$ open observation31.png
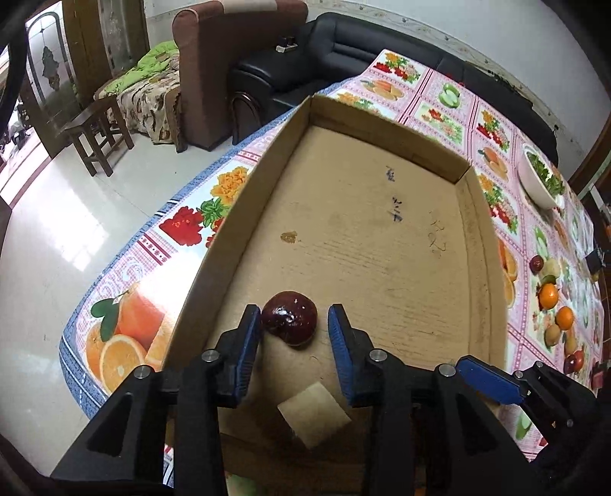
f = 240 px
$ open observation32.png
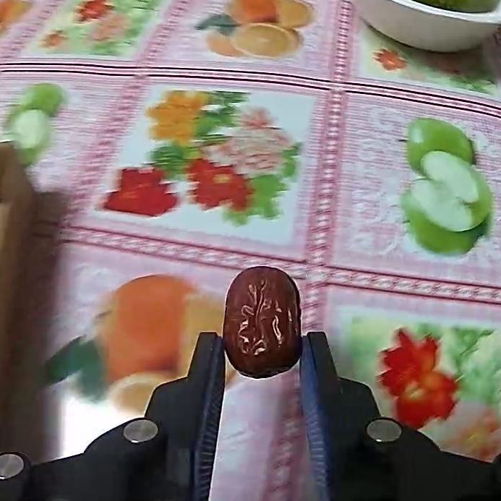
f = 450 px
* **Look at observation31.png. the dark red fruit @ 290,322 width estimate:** 3.1 cm
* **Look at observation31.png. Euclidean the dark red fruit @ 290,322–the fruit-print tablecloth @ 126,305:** 11.5 cm
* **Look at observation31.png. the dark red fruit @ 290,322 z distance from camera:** 11.7 cm
